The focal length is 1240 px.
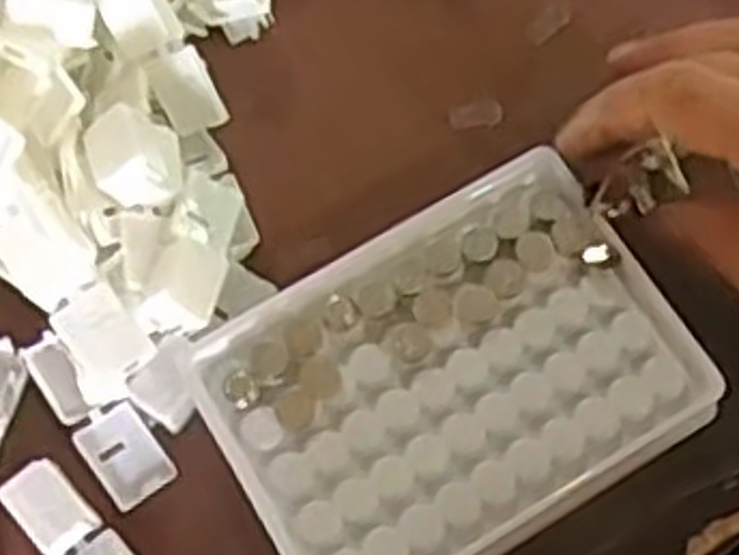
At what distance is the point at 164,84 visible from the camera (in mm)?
406

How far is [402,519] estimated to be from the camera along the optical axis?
0.339 metres

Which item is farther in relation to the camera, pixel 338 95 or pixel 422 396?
pixel 338 95

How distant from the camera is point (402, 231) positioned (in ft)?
1.230

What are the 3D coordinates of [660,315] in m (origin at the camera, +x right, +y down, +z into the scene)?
(0.085, 0.011, 0.354)

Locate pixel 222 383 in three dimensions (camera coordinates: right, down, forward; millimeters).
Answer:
(-42, 30, 356)

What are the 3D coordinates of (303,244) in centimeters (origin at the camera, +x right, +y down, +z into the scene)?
(-2.1, -1.1, 40.0)

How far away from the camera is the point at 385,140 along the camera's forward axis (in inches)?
16.43

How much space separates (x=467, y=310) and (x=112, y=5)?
145 mm

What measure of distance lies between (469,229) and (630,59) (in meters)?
0.073

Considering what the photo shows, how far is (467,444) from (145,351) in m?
0.097

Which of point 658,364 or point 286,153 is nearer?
point 658,364

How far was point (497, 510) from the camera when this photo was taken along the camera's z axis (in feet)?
1.109

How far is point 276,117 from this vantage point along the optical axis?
0.424 meters

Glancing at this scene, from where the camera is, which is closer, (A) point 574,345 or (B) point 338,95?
(A) point 574,345

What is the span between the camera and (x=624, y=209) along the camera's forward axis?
14.33 inches

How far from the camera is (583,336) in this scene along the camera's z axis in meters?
0.356

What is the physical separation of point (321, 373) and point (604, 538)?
9.5 centimetres

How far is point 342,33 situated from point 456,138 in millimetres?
59

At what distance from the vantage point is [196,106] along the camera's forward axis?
40.7cm
